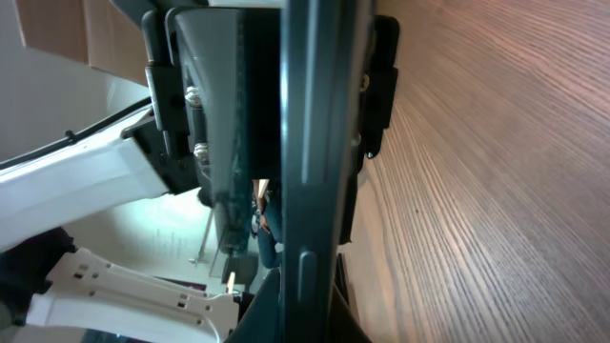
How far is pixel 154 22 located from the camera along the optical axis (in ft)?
0.352

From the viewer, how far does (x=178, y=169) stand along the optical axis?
21.2 centimetres

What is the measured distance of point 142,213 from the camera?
9.613 feet

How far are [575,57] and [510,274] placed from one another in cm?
16.1

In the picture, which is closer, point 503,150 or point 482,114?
point 503,150

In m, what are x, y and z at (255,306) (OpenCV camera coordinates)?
(-0.010, 0.030, 0.068)

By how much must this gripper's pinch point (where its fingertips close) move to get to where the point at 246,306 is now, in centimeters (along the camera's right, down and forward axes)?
(-6.9, 13.4, 28.8)

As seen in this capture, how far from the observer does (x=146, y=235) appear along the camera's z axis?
120.41 inches

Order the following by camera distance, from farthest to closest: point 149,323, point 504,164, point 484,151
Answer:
1. point 149,323
2. point 484,151
3. point 504,164

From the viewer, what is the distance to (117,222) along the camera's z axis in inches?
115.99

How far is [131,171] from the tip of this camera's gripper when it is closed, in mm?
172

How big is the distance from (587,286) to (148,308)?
0.371 metres

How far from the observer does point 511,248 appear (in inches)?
8.91

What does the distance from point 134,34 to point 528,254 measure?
78.2 cm

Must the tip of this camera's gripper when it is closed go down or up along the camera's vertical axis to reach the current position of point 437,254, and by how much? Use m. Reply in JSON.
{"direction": "down", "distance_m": 0.046}

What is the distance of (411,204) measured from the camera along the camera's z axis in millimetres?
356

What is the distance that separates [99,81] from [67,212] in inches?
78.71

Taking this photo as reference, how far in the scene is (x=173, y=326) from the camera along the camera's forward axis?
33.4cm

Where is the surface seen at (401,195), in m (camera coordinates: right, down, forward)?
(0.122, 0.031, 0.378)

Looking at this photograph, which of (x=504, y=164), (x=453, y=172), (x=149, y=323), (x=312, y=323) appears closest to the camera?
(x=312, y=323)

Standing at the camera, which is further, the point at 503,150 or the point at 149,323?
the point at 149,323

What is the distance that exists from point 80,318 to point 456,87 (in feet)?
1.507

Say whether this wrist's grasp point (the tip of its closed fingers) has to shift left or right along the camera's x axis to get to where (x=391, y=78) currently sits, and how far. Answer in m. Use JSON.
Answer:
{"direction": "right", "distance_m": 0.038}

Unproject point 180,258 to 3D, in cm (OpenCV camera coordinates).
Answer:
(-127.8, 92.6, 324.1)

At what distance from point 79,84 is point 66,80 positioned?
7.0cm

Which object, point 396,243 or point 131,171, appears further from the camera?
point 396,243

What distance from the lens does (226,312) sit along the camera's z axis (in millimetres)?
365
